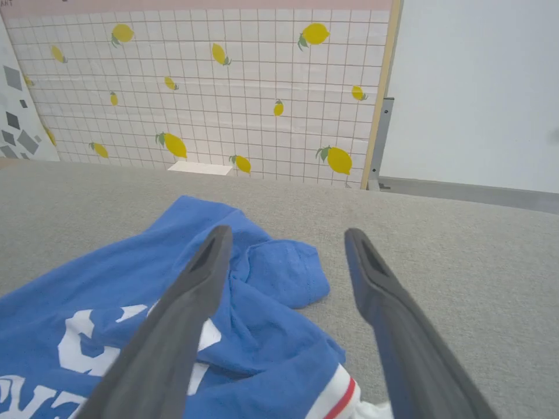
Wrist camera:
### How far does the surface at (369, 359) lie from the point of view of this shot?
Options: 34.8 cm | 21.6 cm | 56.1 cm | 90.4 cm
21.6 cm

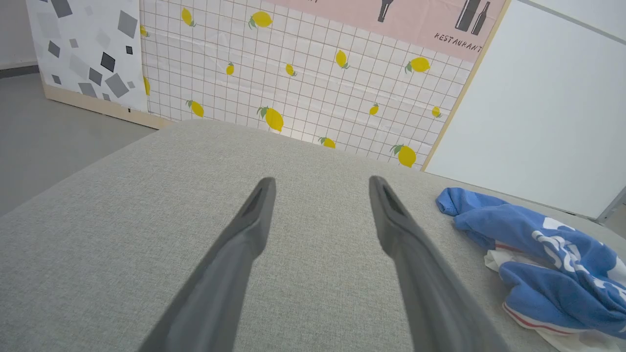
### How far does the surface at (478, 166) lie from the point of view of this shot?
Options: 214.0 cm | 390.6 cm | 117.2 cm
117.2 cm

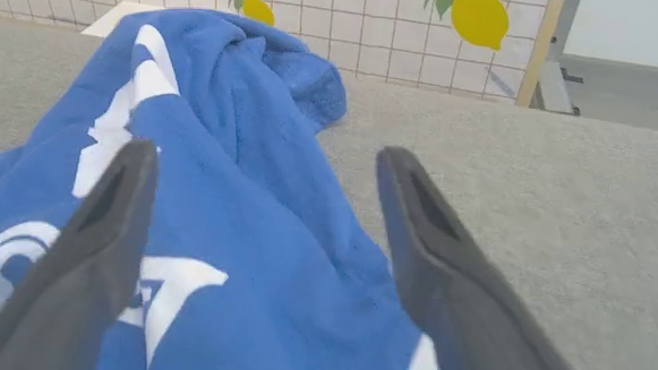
### How far does the surface at (518, 242) lie from the point of view of this shot?
Options: 94.7 cm | 13.5 cm | 49.5 cm | 25.9 cm
25.9 cm

